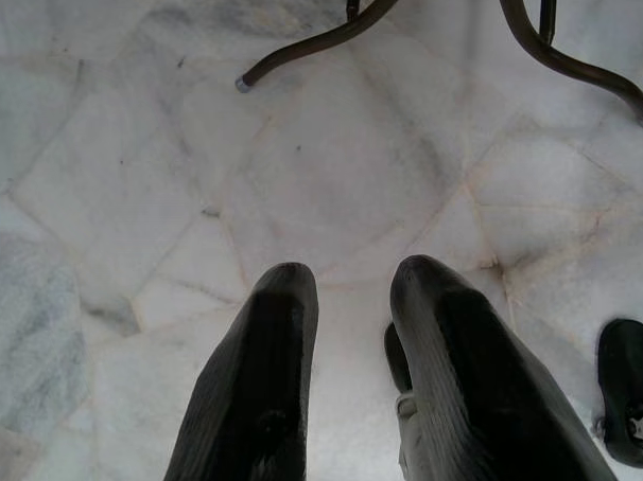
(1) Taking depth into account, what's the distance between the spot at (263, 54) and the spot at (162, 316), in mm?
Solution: Roughly 483 mm.
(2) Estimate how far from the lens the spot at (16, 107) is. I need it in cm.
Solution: It's 85 cm away.
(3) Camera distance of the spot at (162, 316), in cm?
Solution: The spot at (162, 316) sits about 72 cm away.
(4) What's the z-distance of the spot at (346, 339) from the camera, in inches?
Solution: Estimated at 26 in.
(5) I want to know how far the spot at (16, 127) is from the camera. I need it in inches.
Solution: Looks like 33 in.
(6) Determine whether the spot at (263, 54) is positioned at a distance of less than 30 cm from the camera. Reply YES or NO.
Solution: NO
